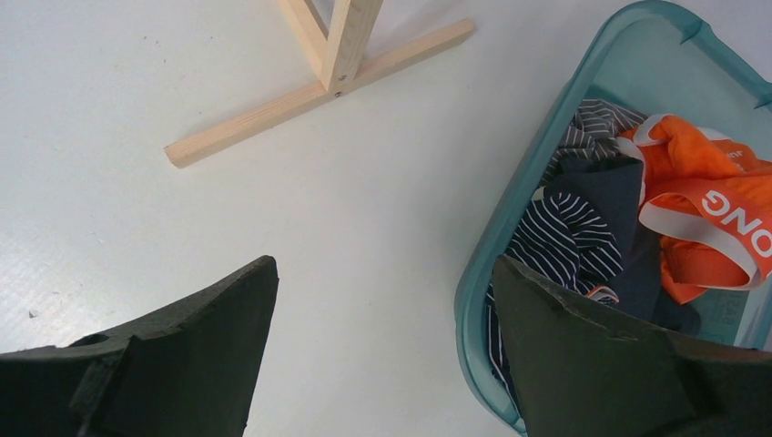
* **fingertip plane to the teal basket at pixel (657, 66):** 253mm
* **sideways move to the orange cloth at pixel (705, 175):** right 261mm
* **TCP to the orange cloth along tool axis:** 145mm
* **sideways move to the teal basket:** right 250mm
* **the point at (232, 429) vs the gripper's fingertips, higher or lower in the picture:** lower
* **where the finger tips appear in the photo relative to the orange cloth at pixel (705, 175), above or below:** below
